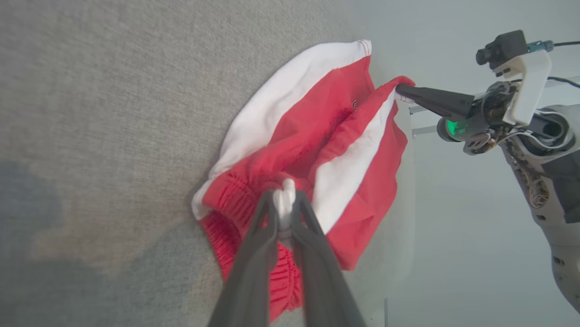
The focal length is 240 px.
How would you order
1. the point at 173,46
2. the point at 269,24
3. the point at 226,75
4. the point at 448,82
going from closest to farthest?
the point at 173,46 < the point at 226,75 < the point at 269,24 < the point at 448,82

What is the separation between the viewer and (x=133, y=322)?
0.359ft

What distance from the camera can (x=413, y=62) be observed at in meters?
0.888

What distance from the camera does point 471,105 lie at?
0.262 metres

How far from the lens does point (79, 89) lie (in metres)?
0.090

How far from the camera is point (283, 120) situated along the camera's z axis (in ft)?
0.559

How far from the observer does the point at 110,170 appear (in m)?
0.099

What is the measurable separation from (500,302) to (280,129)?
3.490 ft

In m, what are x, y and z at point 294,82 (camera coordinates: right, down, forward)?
(0.003, -0.063, 0.188)

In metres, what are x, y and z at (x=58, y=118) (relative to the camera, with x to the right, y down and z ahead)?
(-0.085, -0.017, 0.085)

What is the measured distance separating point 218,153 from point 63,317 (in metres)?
0.096

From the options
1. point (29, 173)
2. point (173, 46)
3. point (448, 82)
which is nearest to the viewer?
point (29, 173)

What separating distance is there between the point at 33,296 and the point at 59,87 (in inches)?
3.01

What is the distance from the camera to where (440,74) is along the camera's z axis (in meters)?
0.933

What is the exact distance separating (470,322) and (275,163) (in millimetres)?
1091

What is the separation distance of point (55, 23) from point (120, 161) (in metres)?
0.056

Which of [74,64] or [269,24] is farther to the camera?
[269,24]

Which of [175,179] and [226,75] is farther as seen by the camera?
[226,75]

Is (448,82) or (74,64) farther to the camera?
(448,82)

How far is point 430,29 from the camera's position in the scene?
2.392ft

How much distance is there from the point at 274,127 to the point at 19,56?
12.1 cm

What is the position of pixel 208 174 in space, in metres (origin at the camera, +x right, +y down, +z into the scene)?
(-0.046, 0.006, 0.137)

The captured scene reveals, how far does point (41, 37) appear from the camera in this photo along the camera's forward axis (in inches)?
3.18
